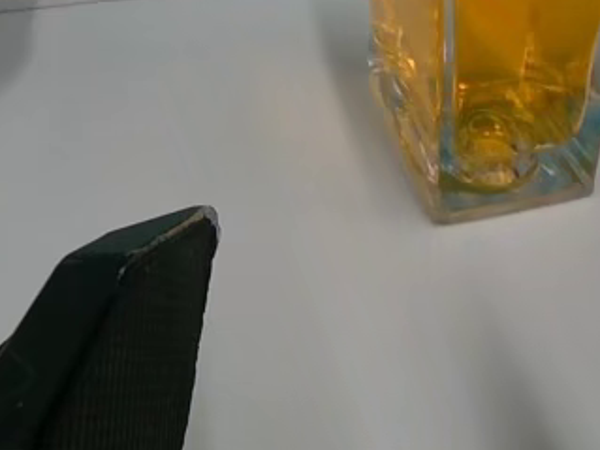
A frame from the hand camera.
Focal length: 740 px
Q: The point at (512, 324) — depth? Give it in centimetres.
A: From where the picture was taken, the point at (512, 324) is about 19.1 cm away.
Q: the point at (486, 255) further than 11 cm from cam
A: yes
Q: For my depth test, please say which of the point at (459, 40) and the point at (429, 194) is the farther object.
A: Between the point at (459, 40) and the point at (429, 194), the object deeper in the scene is the point at (429, 194).
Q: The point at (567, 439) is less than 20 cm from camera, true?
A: yes
